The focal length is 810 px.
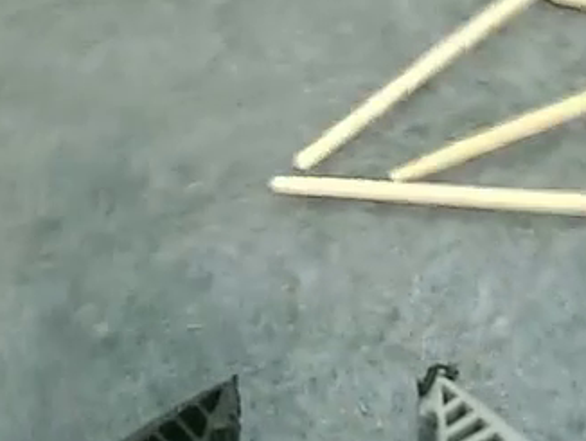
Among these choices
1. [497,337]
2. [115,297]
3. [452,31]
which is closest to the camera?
[497,337]

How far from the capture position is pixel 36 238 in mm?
308

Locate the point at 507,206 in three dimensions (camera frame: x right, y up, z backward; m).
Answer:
(0.060, 0.004, -0.230)

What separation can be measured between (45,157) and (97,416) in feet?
0.34

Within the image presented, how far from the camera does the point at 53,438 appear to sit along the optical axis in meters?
0.28

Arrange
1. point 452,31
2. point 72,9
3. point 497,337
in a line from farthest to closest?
point 72,9 > point 452,31 > point 497,337

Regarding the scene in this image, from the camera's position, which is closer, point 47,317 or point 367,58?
point 367,58

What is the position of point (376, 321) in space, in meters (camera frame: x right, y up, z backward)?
(0.025, -0.030, -0.242)

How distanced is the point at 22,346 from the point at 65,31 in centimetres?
12.6

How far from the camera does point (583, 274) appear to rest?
219 mm

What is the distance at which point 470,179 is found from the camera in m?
0.24

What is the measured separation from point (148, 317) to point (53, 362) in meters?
0.04

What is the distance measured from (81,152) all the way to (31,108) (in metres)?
0.04

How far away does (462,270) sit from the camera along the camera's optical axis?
0.767 feet

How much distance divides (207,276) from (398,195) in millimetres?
71

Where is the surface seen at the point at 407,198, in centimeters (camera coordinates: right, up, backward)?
(3.4, 0.6, -24.2)

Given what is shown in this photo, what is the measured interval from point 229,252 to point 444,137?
7.9 cm

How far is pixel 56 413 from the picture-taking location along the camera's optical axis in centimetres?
28.6

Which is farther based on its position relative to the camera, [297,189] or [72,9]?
[72,9]

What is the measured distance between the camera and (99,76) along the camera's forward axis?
0.31 m

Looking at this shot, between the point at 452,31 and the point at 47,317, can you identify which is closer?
the point at 452,31

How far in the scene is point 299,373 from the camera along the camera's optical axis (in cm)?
24.9

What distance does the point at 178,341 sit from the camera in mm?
270
